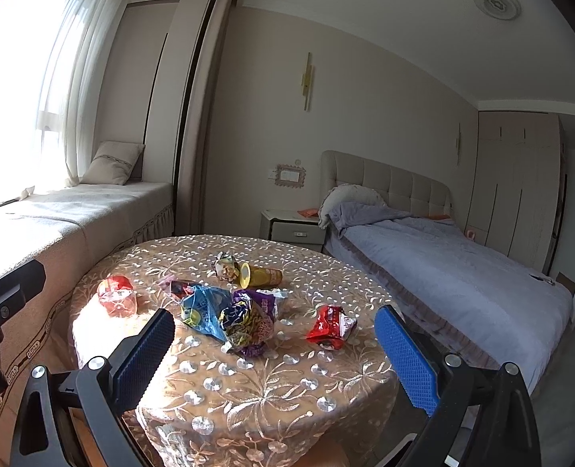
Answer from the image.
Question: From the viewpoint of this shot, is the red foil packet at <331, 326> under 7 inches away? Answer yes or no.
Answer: No

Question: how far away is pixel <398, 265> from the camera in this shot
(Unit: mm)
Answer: Maybe 1190 millimetres.

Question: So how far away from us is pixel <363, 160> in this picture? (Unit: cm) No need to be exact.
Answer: Its depth is about 224 centimetres.

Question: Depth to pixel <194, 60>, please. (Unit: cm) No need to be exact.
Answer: It's 133 centimetres away.

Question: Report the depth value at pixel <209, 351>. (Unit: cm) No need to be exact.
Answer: Maybe 31 centimetres.

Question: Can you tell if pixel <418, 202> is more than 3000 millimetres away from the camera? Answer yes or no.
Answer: No

